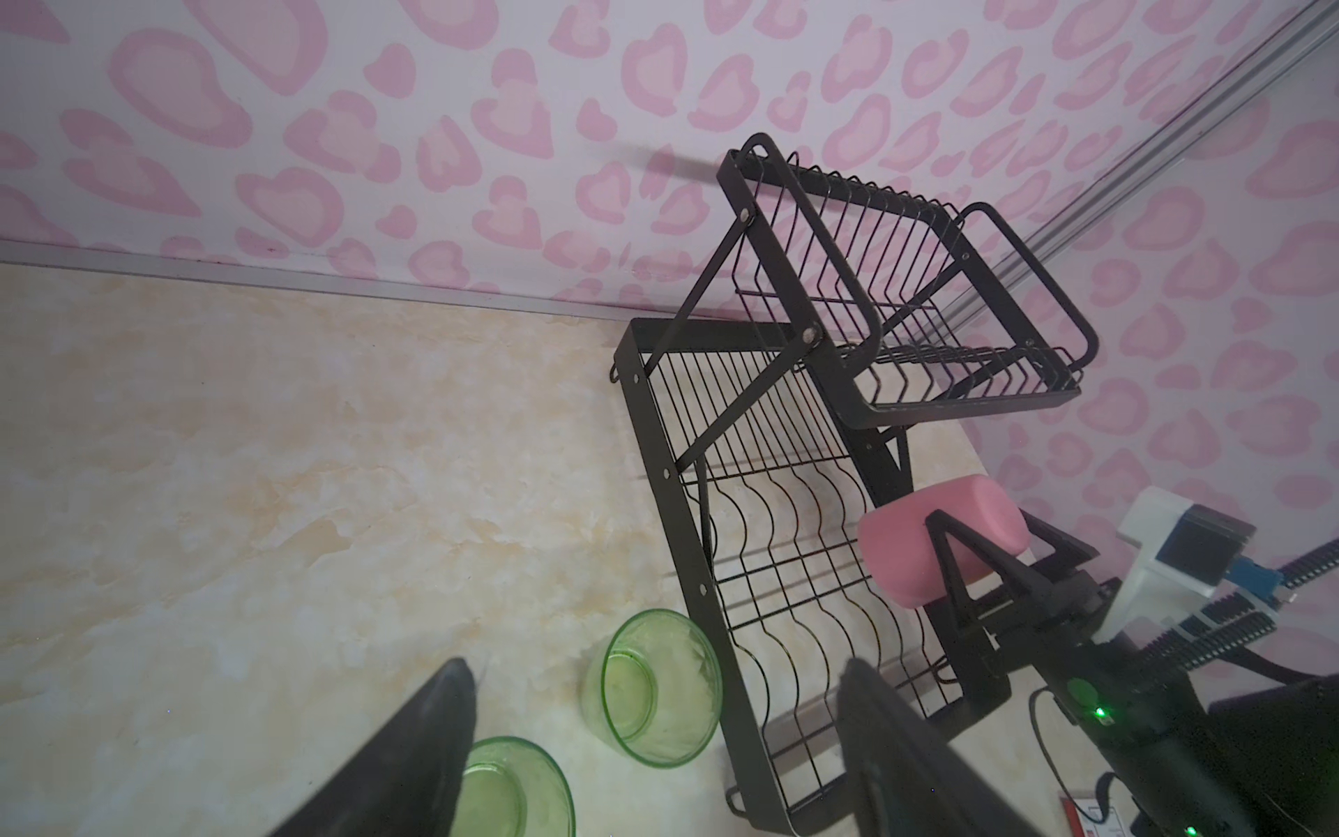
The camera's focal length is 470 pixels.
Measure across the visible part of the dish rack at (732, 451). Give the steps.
Real span: about 46.3 cm
Edge pixels: (724, 735), (910, 195)
Apparent span = sqrt((910 - 724)^2 + (735 - 195)^2) = 571 px
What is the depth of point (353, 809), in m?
0.06
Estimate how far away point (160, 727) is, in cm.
26.5
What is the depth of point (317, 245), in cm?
43.5
